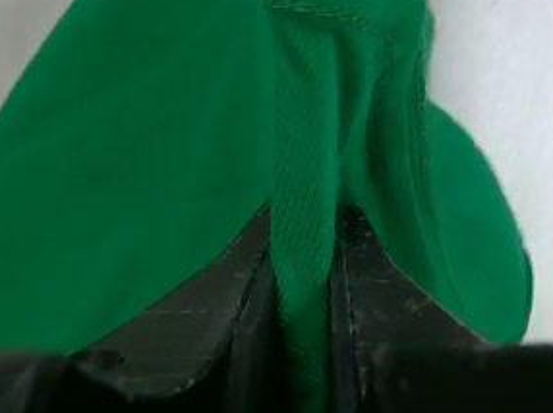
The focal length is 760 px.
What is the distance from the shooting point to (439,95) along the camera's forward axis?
0.34 metres

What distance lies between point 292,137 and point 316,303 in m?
0.02

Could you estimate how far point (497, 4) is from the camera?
1.114 ft

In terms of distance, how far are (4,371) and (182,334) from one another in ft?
0.17

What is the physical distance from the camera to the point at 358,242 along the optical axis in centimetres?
11.8

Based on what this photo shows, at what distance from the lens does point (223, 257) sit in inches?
4.49

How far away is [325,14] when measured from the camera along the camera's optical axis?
4.31 inches

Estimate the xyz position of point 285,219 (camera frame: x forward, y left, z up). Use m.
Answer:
(0.108, -0.001, -0.002)

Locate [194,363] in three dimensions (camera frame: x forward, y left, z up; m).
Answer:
(0.075, 0.008, -0.015)

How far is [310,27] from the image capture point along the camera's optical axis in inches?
4.31

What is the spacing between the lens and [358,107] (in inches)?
4.57

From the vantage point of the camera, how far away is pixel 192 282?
0.10 meters

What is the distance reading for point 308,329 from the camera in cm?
10.4

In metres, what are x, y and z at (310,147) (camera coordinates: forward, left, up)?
(0.108, -0.005, 0.009)
